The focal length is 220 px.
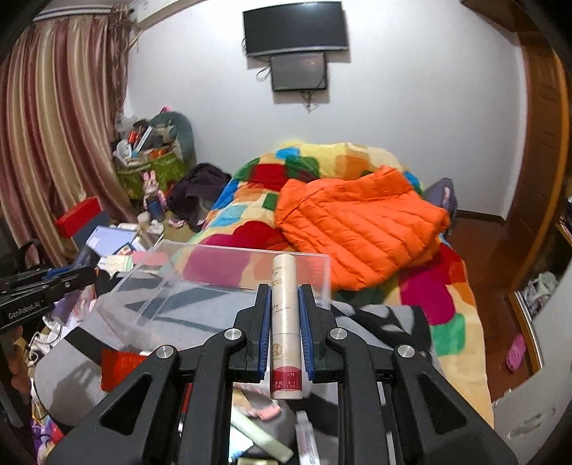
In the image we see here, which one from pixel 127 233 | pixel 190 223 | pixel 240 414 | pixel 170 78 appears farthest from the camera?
pixel 170 78

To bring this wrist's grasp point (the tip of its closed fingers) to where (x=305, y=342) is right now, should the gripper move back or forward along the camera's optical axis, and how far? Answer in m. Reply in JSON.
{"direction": "back", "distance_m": 0.050}

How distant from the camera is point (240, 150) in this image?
5.720 feet

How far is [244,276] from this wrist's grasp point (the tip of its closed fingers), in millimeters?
196

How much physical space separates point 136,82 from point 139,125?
524 mm

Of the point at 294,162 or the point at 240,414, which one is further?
the point at 294,162

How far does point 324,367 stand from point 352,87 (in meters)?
1.719

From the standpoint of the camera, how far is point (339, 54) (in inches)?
44.57

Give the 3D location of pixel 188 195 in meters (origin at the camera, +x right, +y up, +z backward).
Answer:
(-0.428, 0.194, -0.945)

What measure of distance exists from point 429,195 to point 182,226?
171.2cm

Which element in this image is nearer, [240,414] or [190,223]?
[240,414]

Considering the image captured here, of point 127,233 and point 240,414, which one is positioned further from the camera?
point 127,233

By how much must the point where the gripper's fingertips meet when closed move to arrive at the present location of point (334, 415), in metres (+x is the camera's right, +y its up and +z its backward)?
(0.052, -0.141, -0.034)

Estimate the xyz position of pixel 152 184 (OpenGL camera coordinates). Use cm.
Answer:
(-73.4, 30.4, -107.9)

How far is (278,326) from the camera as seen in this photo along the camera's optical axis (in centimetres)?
9.7

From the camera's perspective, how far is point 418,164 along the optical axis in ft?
4.795

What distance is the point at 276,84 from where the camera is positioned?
4.319ft

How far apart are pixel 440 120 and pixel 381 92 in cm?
52.9

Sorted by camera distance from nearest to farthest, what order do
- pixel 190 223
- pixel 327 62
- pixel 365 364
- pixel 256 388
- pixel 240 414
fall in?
pixel 365 364
pixel 240 414
pixel 256 388
pixel 190 223
pixel 327 62

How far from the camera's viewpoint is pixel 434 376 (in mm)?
45

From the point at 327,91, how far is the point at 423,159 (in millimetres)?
919

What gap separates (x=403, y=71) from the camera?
3.519 ft

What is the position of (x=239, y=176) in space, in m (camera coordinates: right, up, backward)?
(-0.169, 0.246, -0.863)

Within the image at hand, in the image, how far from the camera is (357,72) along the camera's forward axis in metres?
1.182

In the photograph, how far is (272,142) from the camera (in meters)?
1.662

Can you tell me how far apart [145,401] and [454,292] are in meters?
0.606

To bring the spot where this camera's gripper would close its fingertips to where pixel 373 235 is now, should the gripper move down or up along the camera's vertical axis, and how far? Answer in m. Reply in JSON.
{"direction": "up", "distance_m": 0.040}
